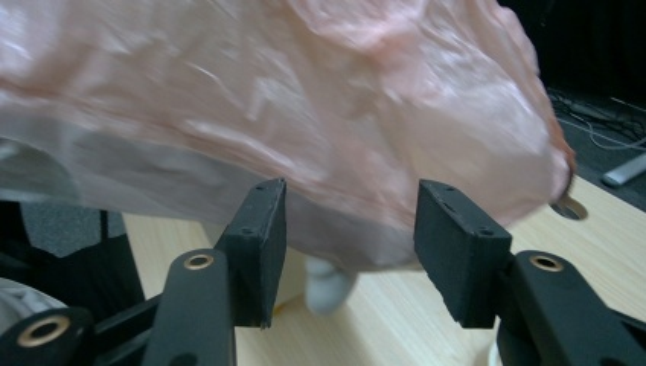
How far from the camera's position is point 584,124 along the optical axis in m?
1.861

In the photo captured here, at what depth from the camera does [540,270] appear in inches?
2.54

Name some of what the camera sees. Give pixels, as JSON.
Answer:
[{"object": "film", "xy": [320, 115]}]

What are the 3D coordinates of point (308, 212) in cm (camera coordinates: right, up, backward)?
(-0.5, -1.1, -12.0)

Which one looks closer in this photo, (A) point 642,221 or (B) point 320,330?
(B) point 320,330

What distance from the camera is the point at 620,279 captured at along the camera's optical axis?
372 mm

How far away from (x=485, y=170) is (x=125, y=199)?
138mm

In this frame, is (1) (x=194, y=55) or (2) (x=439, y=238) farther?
(1) (x=194, y=55)

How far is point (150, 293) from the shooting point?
1.098 ft

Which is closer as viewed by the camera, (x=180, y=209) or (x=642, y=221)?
(x=180, y=209)

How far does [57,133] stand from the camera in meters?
0.105

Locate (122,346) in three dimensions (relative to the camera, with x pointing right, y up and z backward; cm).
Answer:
(-3.7, -3.0, -6.1)

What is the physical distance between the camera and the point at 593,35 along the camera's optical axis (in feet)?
5.989

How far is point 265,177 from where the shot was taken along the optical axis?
0.106 metres

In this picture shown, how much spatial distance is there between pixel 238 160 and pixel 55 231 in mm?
1411

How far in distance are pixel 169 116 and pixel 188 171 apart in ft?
0.066

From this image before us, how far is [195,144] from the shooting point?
118 millimetres

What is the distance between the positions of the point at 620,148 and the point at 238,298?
2.254m
